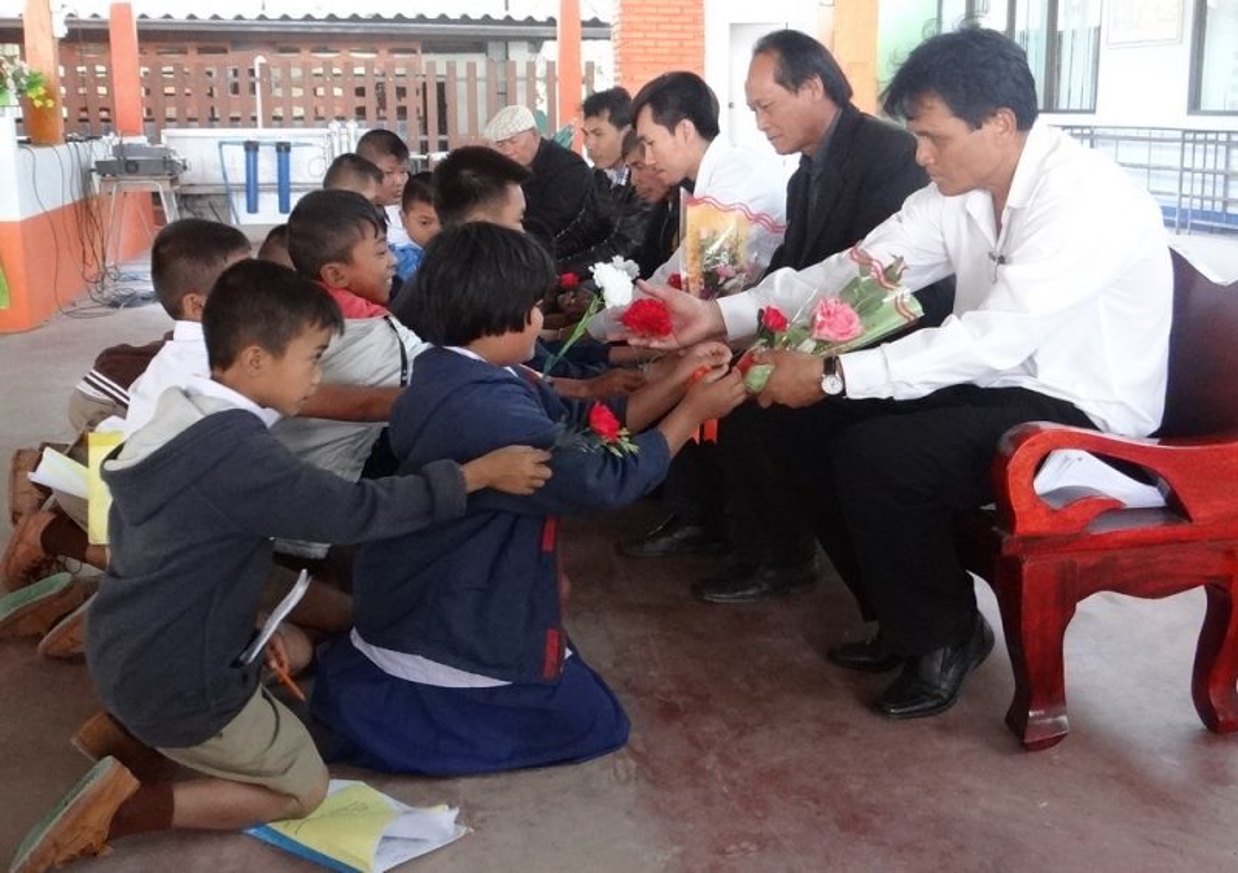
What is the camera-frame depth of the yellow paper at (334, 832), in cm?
228.1
